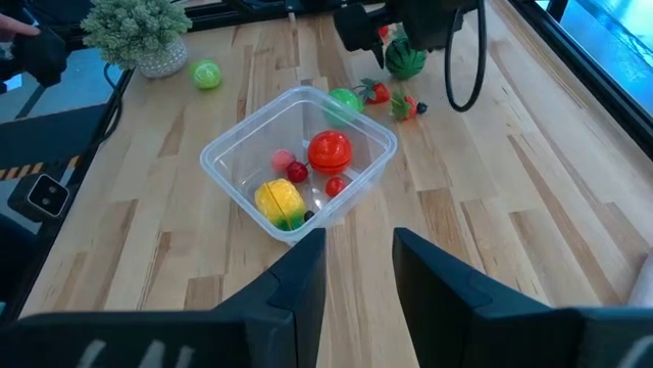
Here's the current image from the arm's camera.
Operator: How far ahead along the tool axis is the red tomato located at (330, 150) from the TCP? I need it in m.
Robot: 0.284
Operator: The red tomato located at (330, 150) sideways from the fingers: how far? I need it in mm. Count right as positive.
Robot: -11
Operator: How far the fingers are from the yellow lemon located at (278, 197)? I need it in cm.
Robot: 25.8
